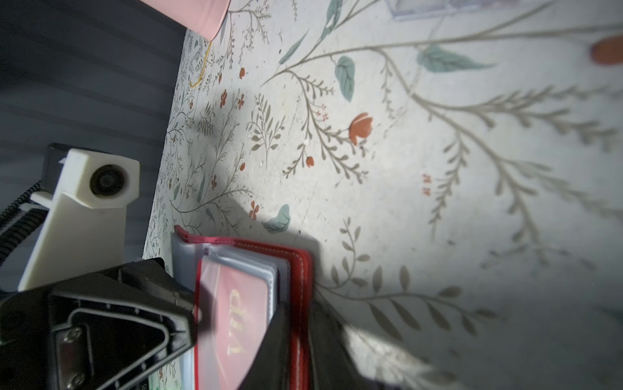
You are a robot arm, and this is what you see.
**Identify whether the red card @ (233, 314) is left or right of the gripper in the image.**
Left.

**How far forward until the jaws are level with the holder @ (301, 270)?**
6 millimetres.

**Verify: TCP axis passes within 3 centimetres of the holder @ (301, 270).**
Yes.

